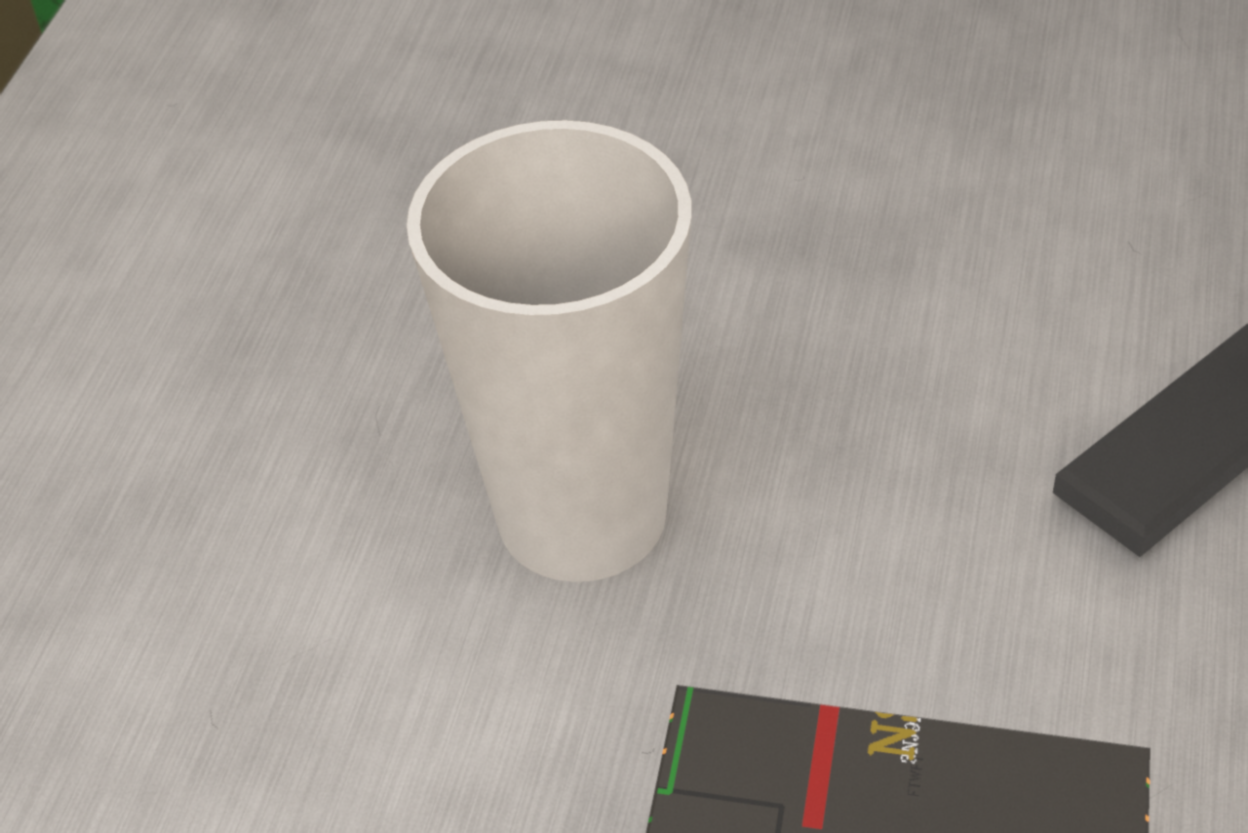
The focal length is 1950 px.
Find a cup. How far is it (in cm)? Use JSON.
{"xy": [567, 367], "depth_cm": 44.6}
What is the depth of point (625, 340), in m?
0.446
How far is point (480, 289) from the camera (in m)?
0.493
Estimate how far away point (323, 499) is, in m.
0.543
